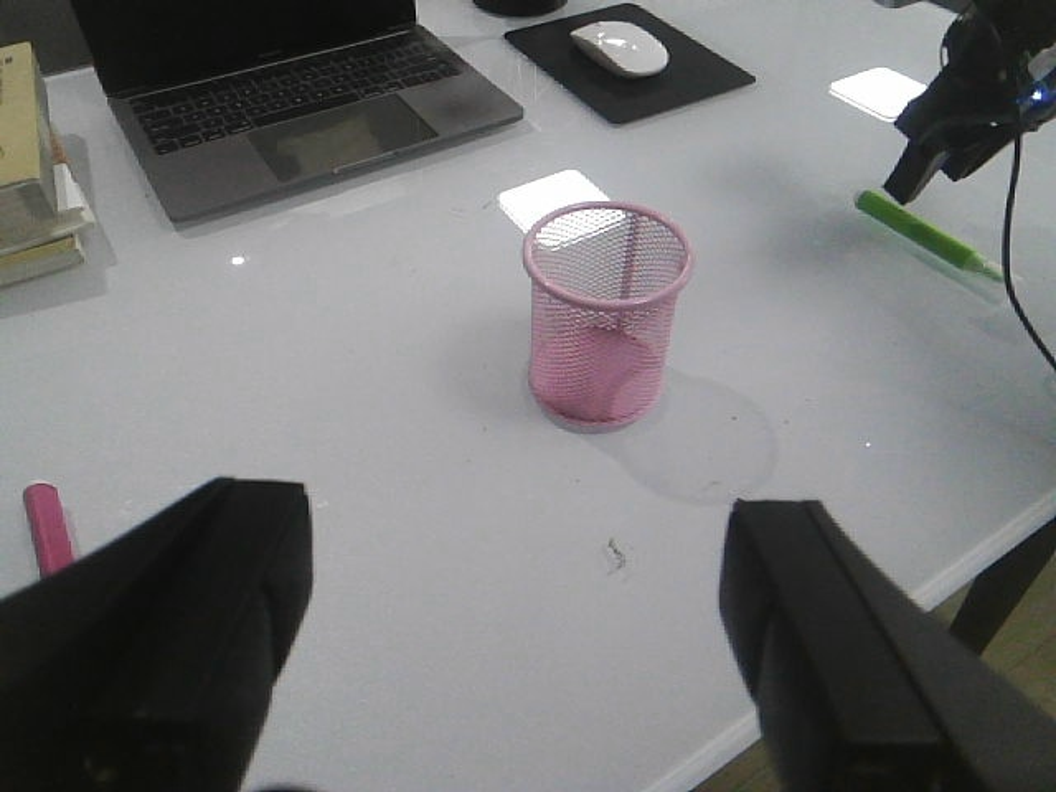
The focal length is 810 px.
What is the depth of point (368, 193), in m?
0.63
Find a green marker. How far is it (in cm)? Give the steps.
Position in the image: (870, 202)
Edge pixels: (859, 195), (1000, 279)
Size in pixels = √((1000 - 859)² + (279 - 195)²) = 164 px
True size ≈ 11.3 cm
Distance = focal length · true size / size in pixels = 810 · 11.3 / 164 = 55.8 cm
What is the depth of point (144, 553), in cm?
8.7
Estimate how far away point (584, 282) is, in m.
0.48
